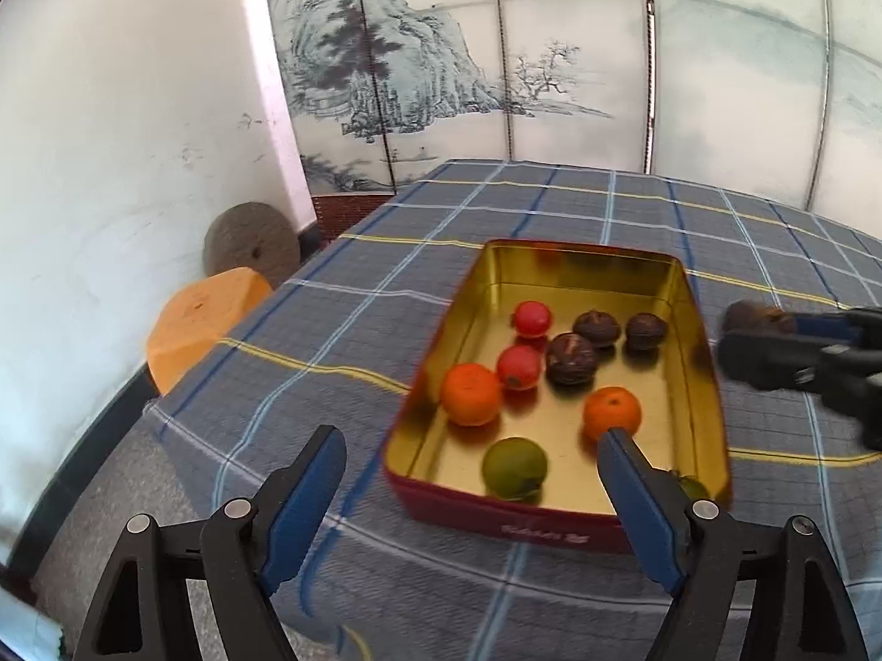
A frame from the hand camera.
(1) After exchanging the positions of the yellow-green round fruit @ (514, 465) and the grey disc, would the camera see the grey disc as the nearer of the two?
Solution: yes
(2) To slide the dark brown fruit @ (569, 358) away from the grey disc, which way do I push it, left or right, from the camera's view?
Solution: right
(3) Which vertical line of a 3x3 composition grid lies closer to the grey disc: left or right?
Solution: left
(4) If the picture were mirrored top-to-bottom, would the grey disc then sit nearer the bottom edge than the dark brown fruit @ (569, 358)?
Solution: yes
